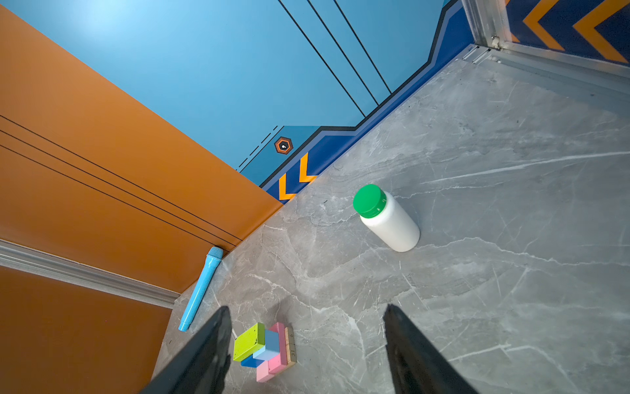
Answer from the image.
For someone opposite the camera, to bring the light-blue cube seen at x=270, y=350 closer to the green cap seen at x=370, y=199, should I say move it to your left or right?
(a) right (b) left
(b)
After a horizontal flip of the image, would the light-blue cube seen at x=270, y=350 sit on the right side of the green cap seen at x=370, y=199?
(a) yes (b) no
(a)
